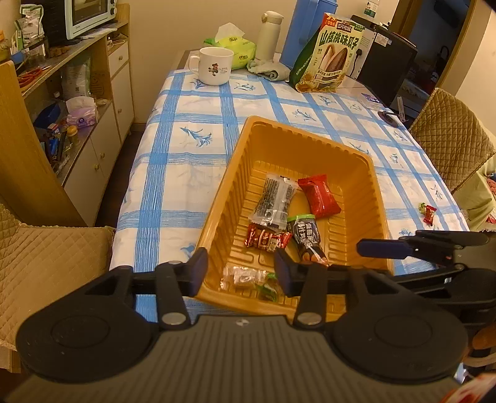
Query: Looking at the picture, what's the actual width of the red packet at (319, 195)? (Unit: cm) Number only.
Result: 3.6
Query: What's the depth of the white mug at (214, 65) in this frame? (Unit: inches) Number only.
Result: 18.4
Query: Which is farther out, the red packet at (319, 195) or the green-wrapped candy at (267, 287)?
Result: red packet
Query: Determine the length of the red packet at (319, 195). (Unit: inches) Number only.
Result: 2.5
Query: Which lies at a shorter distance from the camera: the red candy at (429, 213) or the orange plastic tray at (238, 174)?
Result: orange plastic tray
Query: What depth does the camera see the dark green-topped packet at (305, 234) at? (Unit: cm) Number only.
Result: 27.8
